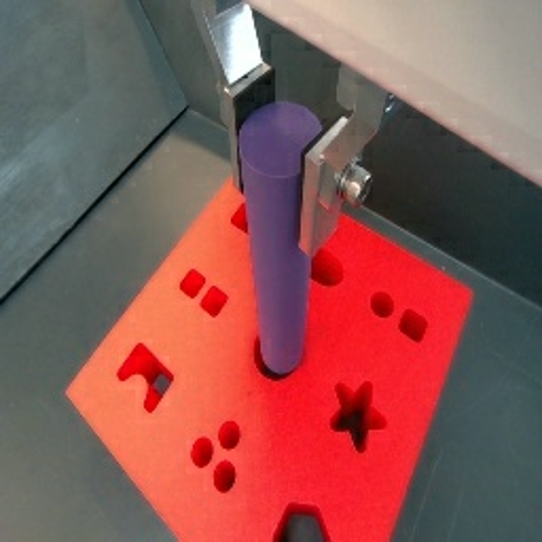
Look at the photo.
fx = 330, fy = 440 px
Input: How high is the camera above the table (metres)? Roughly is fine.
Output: Roughly 0.28 m.
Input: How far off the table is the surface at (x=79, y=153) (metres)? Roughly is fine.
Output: Roughly 0.03 m.
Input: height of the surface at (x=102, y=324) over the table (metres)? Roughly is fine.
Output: Roughly 0.00 m.
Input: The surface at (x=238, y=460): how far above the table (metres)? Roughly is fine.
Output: Roughly 0.05 m.
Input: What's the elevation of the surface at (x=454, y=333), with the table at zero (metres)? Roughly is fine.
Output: Roughly 0.05 m.
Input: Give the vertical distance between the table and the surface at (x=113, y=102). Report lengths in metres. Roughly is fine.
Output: Roughly 0.04 m.
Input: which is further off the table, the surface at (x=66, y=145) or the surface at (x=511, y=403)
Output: The surface at (x=66, y=145).
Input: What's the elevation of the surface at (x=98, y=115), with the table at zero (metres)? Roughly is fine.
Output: Roughly 0.04 m.
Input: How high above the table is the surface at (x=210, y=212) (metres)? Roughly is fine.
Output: Roughly 0.05 m.
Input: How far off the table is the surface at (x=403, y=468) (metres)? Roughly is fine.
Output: Roughly 0.05 m.
